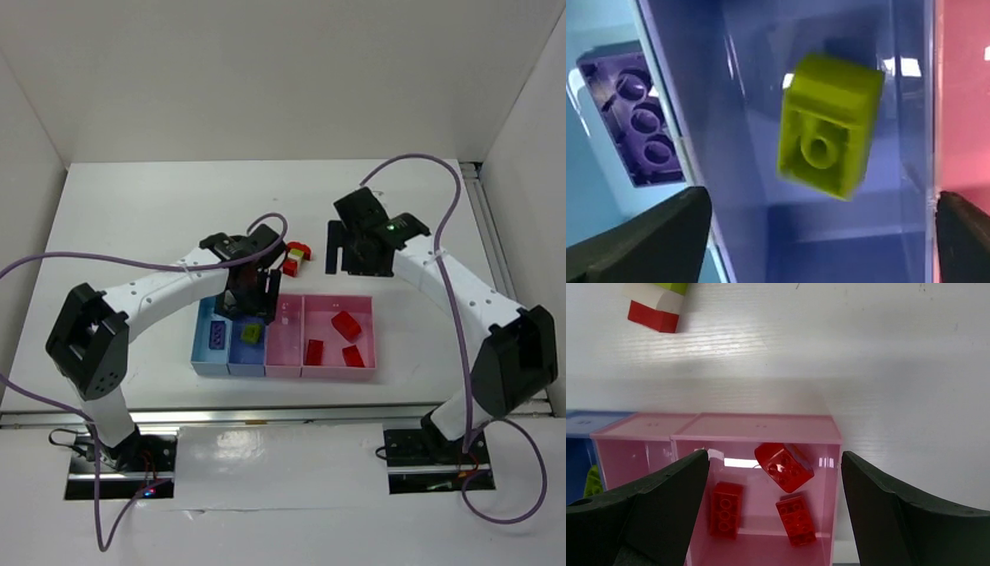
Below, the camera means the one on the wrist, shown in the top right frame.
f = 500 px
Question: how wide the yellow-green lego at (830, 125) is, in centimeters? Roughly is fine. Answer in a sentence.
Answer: The yellow-green lego at (830, 125) is roughly 3 centimeters across.

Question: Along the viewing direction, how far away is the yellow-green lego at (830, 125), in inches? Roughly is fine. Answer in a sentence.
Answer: Measured from the camera, the yellow-green lego at (830, 125) is 7 inches away.

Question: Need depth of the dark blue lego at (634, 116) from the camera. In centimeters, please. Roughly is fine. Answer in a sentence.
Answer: The distance between the lens and the dark blue lego at (634, 116) is 21 centimeters.

